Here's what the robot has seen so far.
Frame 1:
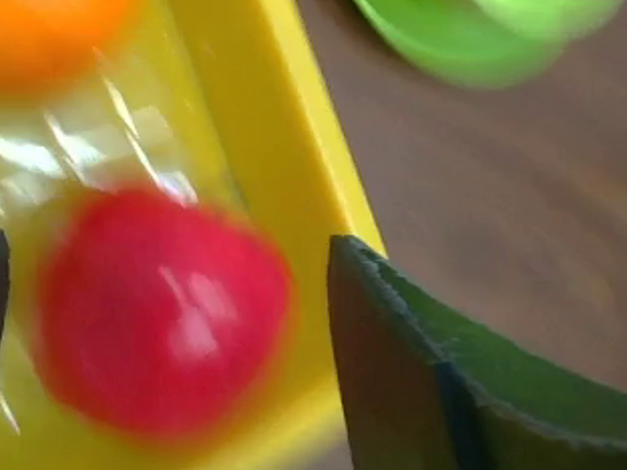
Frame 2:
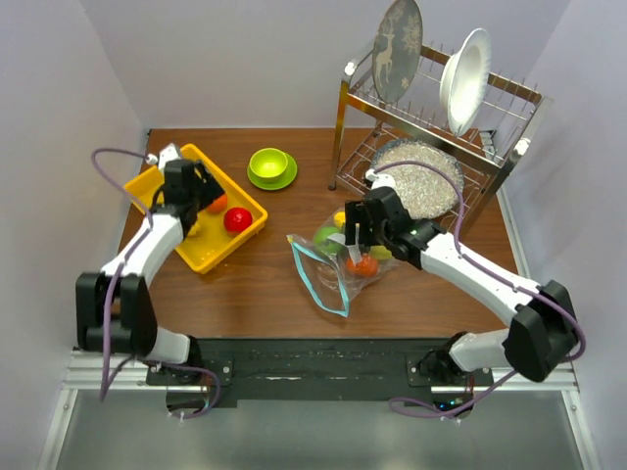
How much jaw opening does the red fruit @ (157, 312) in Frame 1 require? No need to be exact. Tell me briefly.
3 in
